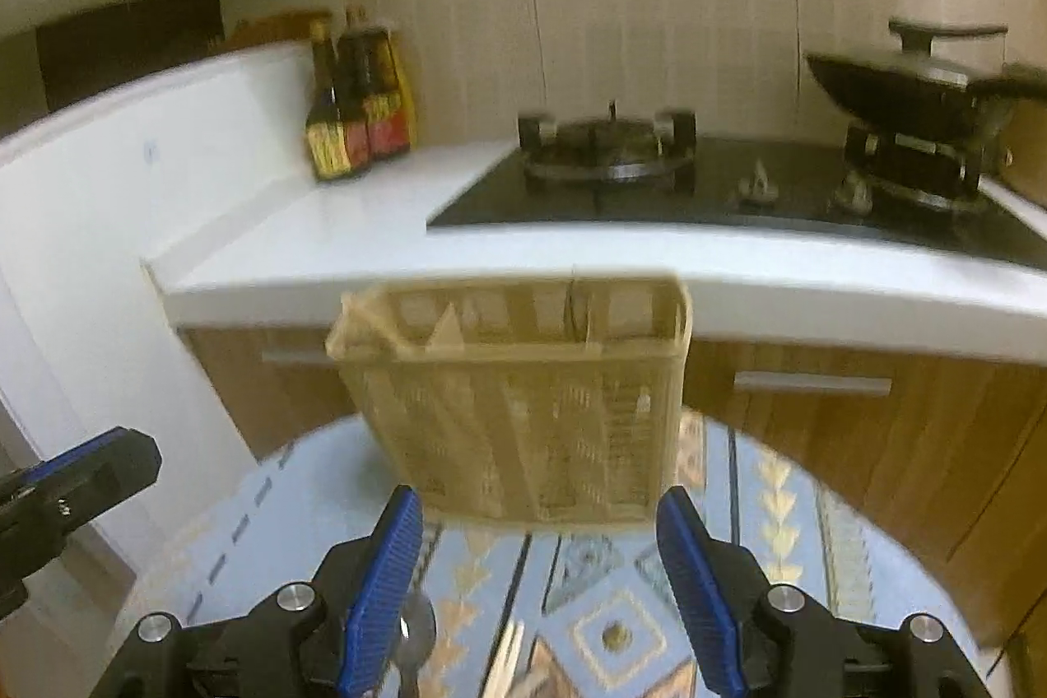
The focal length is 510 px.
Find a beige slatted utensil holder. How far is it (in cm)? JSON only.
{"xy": [519, 401], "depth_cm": 24.5}
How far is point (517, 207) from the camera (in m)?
0.476
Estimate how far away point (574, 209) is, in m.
0.459
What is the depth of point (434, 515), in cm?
33.6
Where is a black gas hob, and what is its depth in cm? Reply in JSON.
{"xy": [798, 174], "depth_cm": 51.0}
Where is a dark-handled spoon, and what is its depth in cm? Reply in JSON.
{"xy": [414, 646], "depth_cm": 26.3}
